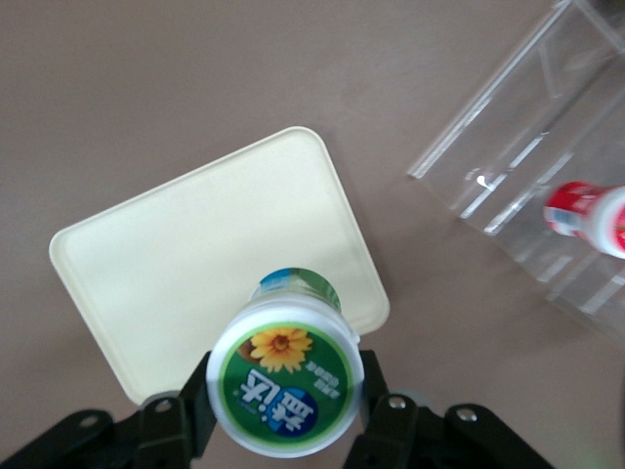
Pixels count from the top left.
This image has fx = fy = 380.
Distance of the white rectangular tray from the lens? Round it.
approx. 19 inches
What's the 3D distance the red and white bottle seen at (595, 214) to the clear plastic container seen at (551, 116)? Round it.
approx. 7 inches
